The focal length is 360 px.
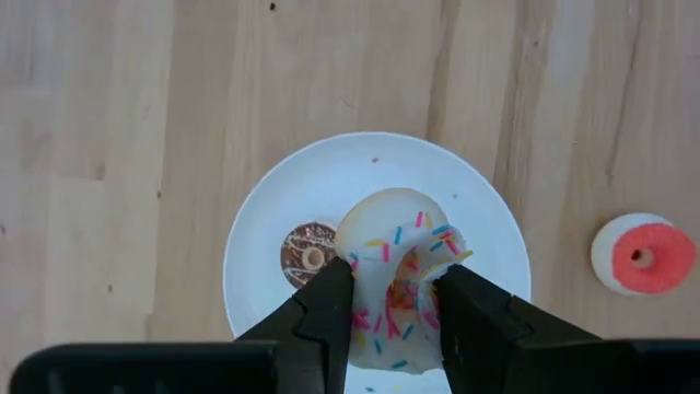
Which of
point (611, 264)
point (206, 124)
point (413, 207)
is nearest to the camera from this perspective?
point (413, 207)

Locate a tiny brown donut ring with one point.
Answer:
[310,251]

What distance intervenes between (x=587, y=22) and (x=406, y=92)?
12.7cm

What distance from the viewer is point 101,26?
0.28 meters

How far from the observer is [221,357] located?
0.112 feet

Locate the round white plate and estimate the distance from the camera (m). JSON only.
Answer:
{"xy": [257, 208], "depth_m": 0.242}

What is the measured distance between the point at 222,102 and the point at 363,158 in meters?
0.12

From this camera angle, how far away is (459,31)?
9.60 inches

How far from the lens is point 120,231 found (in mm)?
283

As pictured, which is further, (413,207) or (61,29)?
(61,29)

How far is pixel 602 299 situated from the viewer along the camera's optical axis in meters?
0.24

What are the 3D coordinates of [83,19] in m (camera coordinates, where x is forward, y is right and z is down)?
(0.280, -0.215, -0.145)

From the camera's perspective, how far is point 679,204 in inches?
9.07

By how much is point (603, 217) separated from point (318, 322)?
0.25 metres

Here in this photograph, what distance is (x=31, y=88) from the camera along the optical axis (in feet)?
0.95

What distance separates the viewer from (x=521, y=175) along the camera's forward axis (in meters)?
0.24

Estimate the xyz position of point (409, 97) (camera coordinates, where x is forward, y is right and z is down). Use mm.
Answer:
(250, 40, -72)

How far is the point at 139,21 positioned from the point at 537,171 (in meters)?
0.32

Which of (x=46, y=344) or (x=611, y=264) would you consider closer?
(x=611, y=264)
